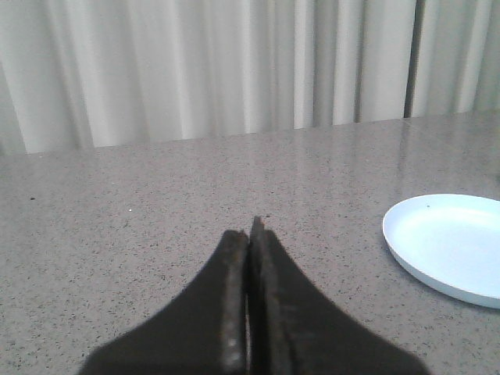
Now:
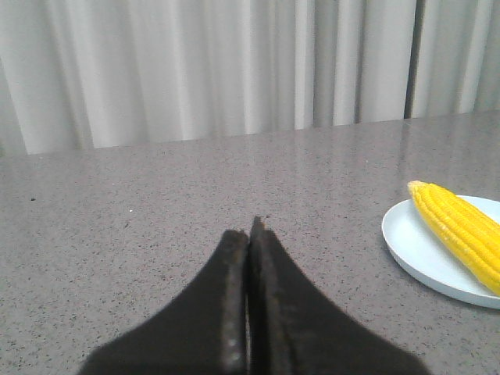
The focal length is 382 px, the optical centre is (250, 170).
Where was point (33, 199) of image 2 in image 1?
[32, 198]
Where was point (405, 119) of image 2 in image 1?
[405, 118]
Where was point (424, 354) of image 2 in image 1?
[425, 354]
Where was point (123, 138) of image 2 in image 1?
[122, 137]
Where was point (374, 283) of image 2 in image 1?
[375, 283]
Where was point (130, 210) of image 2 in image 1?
[130, 209]
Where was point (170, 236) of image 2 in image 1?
[170, 235]
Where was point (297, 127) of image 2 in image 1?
[296, 126]
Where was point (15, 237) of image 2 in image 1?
[14, 236]
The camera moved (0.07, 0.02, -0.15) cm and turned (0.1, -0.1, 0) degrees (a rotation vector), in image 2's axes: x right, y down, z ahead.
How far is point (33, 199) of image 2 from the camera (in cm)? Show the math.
Same point in image 1: (32, 198)
Lens distortion: small
With the camera's turn undone = (32, 198) rotated by (-0.1, 0.1, 0) degrees = (33, 199)
Parallax in x = 33 - 33 = 0 px, too small to triangulate
Estimated depth ≈ 58.3 cm
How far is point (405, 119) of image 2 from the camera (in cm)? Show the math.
Same point in image 1: (405, 118)
Lens distortion: small
With the camera's turn undone = (405, 118) rotated by (-0.1, 0.1, 0) degrees = (406, 119)
Parallax in x = 406 - 405 = 1 px, too small to triangulate
Estimated depth ≈ 84.9 cm
